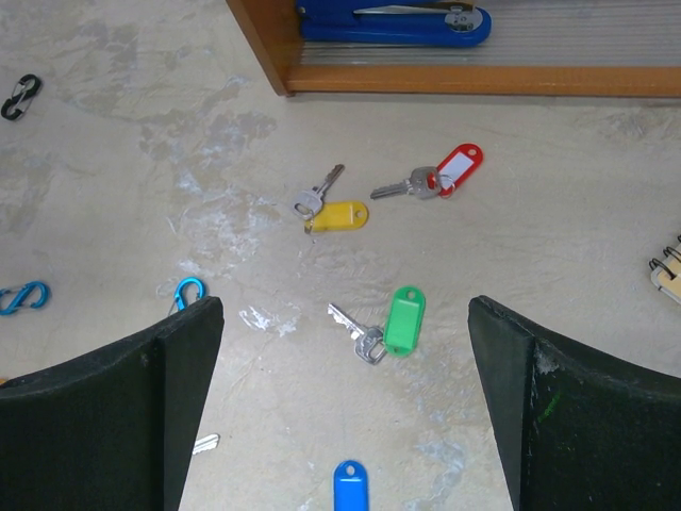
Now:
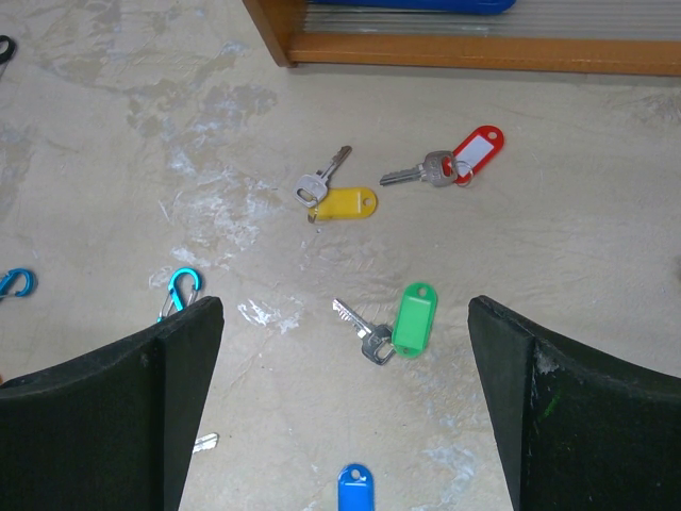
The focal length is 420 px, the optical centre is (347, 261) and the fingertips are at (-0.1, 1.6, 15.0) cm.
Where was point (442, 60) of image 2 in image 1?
[424, 86]
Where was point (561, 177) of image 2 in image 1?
[536, 188]
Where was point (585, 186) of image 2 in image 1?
[558, 196]
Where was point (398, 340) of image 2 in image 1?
[389, 340]
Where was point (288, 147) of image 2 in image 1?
[287, 167]
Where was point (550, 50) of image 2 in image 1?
[520, 76]
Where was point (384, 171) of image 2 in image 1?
[374, 186]
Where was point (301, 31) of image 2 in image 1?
[298, 64]
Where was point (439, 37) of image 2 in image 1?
[422, 67]
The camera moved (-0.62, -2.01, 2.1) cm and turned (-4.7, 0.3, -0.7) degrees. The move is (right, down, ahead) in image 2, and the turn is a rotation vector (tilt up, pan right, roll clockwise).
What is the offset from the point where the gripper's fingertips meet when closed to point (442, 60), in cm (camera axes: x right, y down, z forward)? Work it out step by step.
In image 1: (424, 86)
Lens distortion: small
With the camera's turn undone = (424, 86) rotated by (4.7, -0.3, 0.7) degrees = (427, 45)
Disparity in x = 427 - 442 = -15 px
Pixels from centre = 427 - 347 = 80 px
Depth = (focal length * move right - pixels from centre * move ahead) / disparity = (420 * (-0.62) - 80 * 2.1) / (-15) = (-260.4 - 168) / (-15) = -428.4 / (-15) = 28.6 cm
Right of the camera ≈ 6.5 cm
Down from the camera ≈ -13.8 cm
From the fingertips = (right, down, depth) - fingertips = (6.5, -13.8, 28.6) - (-0.1, 1.6, 15.0) = (6.6, -15.4, 13.6) cm
Between the fingers? no
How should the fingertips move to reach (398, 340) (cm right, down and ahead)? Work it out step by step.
In image 1: (389, 340)
Lens distortion: small
With the camera's turn undone = (389, 340) rotated by (4.7, -0.3, 0.7) degrees = (386, 305)
Disparity in y = 305 - 340 = -35 px
Pixels from centre = 305 - 261 = 44 px
Depth = (focal length * move down - pixels from centre * move ahead) / disparity = (420 * (-2.01) - 44 * 2.1) / (-35) = (-844.2 - 92.4) / (-35) = -936.6 / (-35) = 26.8 cm
Right of the camera = (x - centre x) * depth / focal length = (398 - 347) * 26.8 / 420 = 3.3 cm
Down from the camera = (y - centre y) * depth / focal length = (340 - 261) * 26.8 / 420 = 5.0 cm
From the fingertips = (right, down, depth) - fingertips = (3.3, 5.0, 26.8) - (-0.1, 1.6, 15.0) = (3.4, 3.4, 11.8) cm
Between the fingers? no
